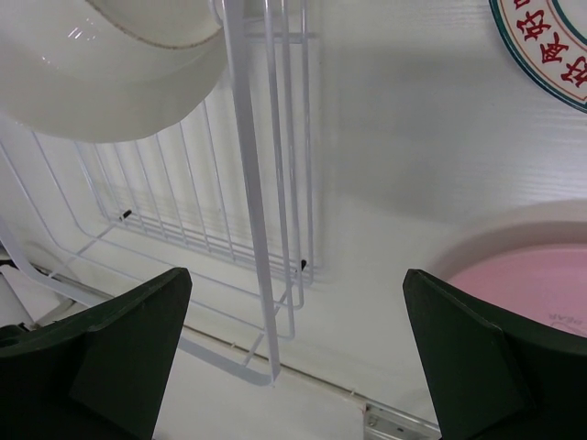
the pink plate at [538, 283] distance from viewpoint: 23.4cm.
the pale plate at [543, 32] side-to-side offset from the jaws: Right: 11.7cm.
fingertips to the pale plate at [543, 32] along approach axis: 9.3cm.
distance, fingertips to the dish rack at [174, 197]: 25.6cm.
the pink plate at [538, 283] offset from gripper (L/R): Right: 16.0cm.
